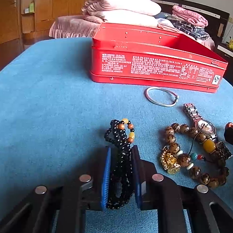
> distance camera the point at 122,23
1.060m
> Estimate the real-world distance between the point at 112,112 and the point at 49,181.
0.107m
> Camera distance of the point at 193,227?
0.046m
